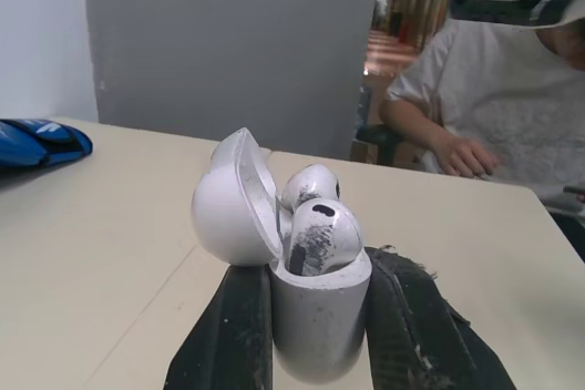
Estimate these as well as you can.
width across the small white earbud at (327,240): 13 mm.
